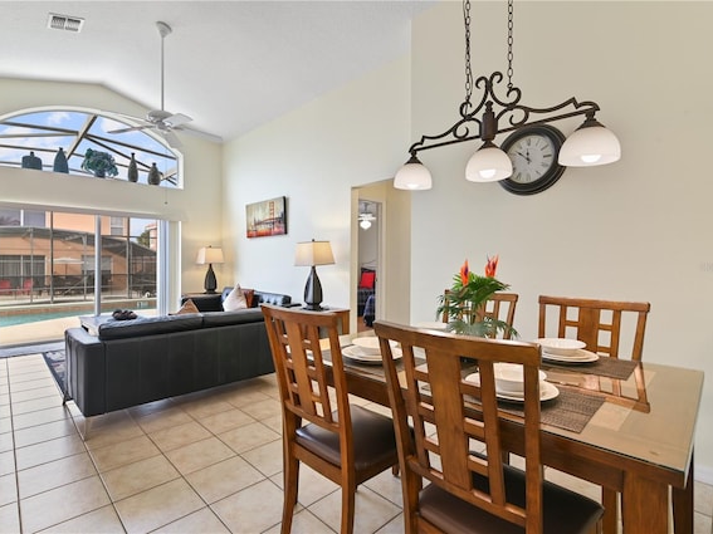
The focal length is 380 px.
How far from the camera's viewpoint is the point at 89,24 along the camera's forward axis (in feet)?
11.9

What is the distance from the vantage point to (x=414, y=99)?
11.4ft

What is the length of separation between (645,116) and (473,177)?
1274 millimetres

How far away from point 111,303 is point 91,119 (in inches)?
110

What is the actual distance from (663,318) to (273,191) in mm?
4802

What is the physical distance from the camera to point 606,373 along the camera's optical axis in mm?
1504

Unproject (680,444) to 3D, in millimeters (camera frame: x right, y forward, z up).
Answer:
(772, 935, -423)

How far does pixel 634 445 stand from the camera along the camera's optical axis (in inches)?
36.6

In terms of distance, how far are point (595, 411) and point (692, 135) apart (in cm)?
198

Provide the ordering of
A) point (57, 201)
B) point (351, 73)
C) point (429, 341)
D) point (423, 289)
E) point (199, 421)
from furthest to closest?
point (57, 201) → point (351, 73) → point (423, 289) → point (199, 421) → point (429, 341)

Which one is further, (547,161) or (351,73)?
(351,73)

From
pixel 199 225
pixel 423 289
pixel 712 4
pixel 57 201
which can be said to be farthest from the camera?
pixel 199 225

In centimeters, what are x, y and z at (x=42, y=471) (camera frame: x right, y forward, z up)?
(-180, 210, -117)

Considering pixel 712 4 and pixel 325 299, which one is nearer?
pixel 712 4

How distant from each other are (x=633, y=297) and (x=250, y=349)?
2.87 meters

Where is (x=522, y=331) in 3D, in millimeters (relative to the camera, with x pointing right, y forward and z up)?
(1250, 2917, -485)

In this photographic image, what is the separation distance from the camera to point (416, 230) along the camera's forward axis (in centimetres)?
351

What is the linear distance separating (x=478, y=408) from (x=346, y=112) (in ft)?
13.7

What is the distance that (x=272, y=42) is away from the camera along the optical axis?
3808mm

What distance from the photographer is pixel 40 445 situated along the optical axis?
7.88 feet

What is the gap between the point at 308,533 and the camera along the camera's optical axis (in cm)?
171

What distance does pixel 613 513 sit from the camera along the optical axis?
1.52 metres
